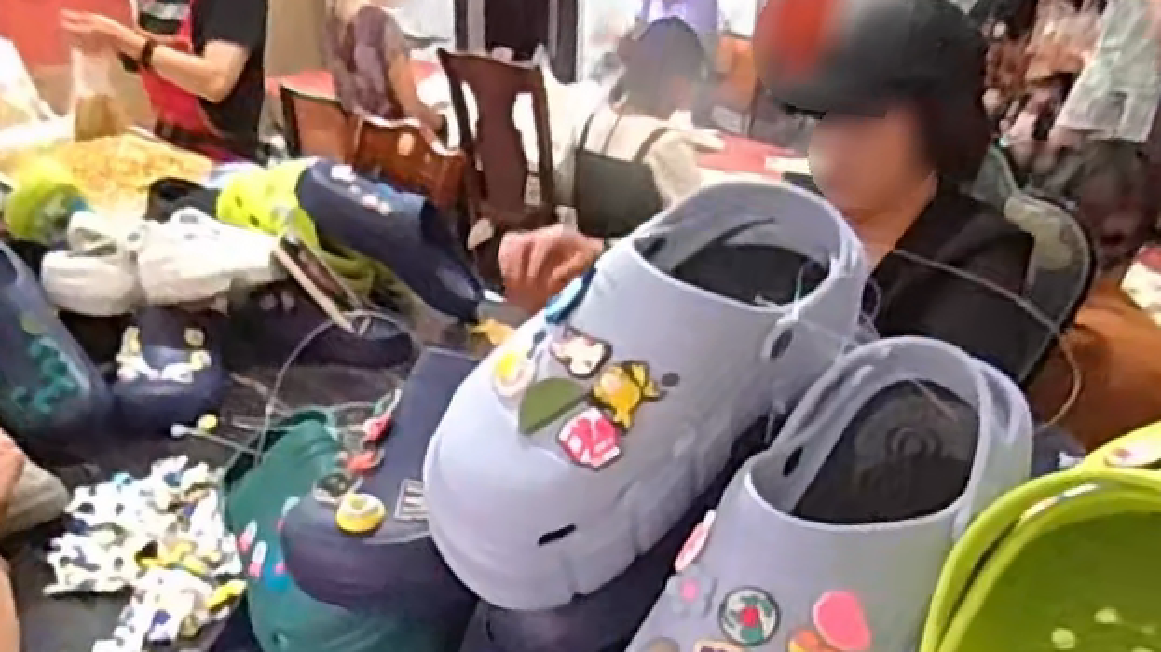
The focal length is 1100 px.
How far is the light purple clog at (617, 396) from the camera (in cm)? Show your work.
Endpoints: (450, 571), (822, 199)
True span ≈ 24.3 cm
Apparent span = √((822 - 450)² + (571 - 199)²) = 526 px
Depth = focal length · true span / apparent span = 1100 · 24.3 / 526 = 50.8 cm
